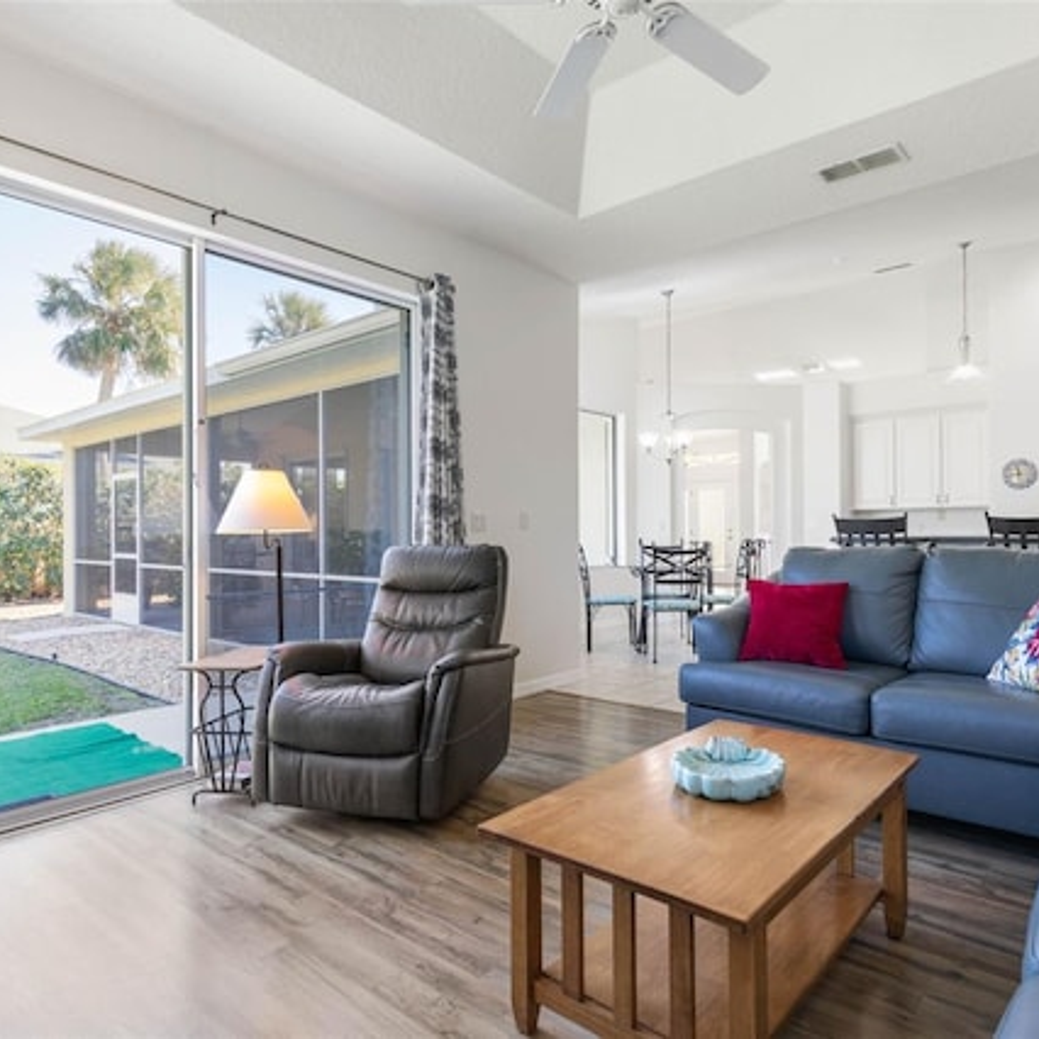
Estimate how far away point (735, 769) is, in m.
1.747
